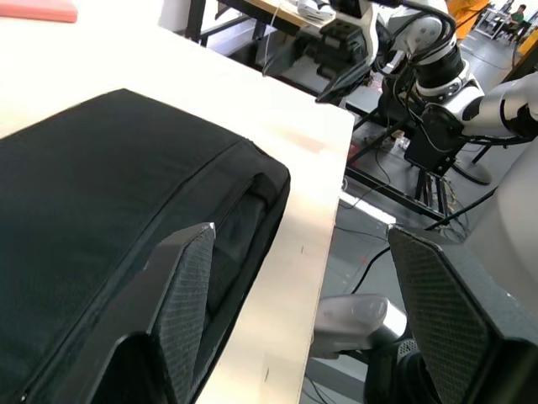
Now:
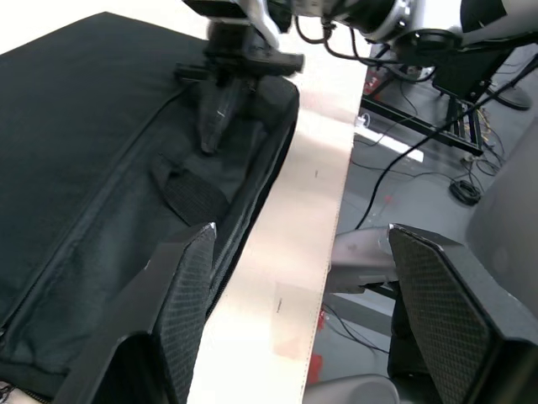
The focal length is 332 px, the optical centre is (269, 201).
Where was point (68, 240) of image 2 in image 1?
[90, 308]
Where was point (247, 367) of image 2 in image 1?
out of view
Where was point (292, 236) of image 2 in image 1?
[281, 309]
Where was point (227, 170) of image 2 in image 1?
[228, 248]
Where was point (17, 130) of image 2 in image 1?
[45, 200]
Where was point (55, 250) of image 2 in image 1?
[78, 317]
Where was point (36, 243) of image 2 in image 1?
[61, 310]
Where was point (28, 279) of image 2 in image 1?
[52, 344]
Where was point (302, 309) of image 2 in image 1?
[287, 379]
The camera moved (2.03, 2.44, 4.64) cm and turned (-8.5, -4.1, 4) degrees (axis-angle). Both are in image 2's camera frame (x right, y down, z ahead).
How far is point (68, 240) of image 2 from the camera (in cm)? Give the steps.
Match in image 1: (90, 308)
Lens distortion: small
Corrected for the turn = (90, 308) rotated by (8.5, 4.1, -4) degrees = (131, 264)
Parallax in x = 131 − 68 = 63 px
Pixels from centre = 131 − 269 = -138 px
Depth = (focal length × move right − pixels from centre × move ahead) ÷ parallax = (332 × 2.03 − (-138) × 4.64) ÷ 63 = (673.96 − (-640.32)) ÷ 63 = 1314.28 ÷ 63 = 20.9 cm
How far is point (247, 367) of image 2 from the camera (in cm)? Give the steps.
Match in image 1: out of view, so can't triangulate
Depth by eye ≈ 21.5 cm
